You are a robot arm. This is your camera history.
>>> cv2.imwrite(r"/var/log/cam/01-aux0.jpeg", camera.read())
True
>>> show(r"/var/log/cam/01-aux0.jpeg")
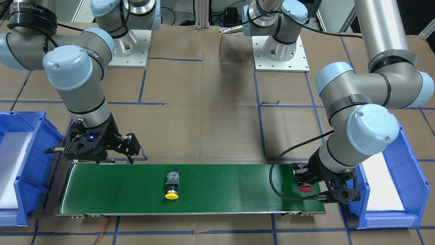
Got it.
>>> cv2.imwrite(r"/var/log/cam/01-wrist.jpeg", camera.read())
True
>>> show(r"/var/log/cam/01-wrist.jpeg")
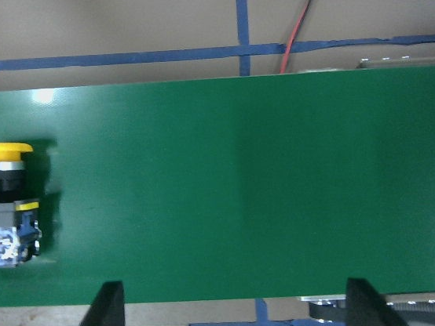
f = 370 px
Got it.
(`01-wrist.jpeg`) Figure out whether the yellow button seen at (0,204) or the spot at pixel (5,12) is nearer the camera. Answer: The yellow button seen at (0,204) is the nearer one.
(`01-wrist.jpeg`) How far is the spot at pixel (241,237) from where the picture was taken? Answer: It's 25.0 centimetres away.
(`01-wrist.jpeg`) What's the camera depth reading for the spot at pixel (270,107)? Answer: That's 25.5 centimetres.
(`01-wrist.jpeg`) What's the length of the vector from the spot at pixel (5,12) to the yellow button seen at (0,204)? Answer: Close to 21.0 centimetres.
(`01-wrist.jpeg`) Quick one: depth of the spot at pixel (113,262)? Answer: 25.0 centimetres, roughly.
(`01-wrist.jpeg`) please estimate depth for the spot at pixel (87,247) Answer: It's roughly 25.2 centimetres from the lens.
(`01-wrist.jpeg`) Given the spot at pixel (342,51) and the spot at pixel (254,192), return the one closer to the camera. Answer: Closer: the spot at pixel (254,192)
